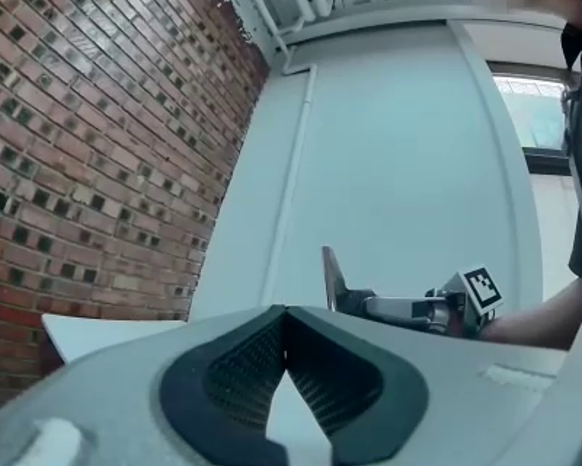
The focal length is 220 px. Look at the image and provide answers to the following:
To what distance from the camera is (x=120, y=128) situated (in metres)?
0.586

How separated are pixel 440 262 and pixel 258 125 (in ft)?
3.835

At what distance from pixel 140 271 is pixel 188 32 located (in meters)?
1.089

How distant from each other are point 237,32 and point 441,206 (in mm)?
1451

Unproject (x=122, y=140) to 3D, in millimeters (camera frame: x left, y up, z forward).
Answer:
(592, 308, 606)

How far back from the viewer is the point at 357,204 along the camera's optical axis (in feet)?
2.831

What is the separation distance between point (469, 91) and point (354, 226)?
0.915 m

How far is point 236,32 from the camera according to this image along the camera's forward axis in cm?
97.3

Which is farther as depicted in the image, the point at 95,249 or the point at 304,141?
the point at 304,141

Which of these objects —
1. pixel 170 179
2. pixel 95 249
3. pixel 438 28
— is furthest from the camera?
pixel 438 28

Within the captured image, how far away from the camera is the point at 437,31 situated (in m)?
0.935

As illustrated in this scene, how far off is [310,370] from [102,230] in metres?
0.821

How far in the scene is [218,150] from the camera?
1056 mm

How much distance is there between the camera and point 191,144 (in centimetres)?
88.9

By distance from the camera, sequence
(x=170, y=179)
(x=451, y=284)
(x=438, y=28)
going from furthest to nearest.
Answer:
(x=438, y=28) > (x=170, y=179) > (x=451, y=284)

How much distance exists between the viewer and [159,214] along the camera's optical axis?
0.805 m

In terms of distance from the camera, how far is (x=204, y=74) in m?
0.861

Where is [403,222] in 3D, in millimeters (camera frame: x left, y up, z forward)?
(-419, 32, 772)

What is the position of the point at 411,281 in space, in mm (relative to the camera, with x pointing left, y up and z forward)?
(-409, -175, 709)

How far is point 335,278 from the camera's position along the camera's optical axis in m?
0.297

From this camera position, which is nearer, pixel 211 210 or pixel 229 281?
pixel 229 281

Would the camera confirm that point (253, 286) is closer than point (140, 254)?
No

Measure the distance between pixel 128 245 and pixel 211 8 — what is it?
126.2 cm
